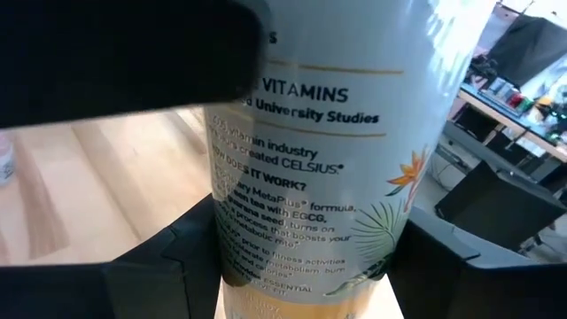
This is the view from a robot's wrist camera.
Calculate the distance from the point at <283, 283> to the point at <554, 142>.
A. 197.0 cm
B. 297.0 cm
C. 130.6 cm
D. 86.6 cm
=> B
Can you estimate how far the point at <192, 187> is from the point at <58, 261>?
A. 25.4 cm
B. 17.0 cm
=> B
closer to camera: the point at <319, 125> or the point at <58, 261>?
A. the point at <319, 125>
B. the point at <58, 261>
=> A
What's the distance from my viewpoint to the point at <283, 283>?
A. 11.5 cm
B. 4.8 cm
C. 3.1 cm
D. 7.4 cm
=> D
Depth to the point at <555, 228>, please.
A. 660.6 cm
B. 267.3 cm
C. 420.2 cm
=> B
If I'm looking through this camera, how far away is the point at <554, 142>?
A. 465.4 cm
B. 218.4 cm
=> B
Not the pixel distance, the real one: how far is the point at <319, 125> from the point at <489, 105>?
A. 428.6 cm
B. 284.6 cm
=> B
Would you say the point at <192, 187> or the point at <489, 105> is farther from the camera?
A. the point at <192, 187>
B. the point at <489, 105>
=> B
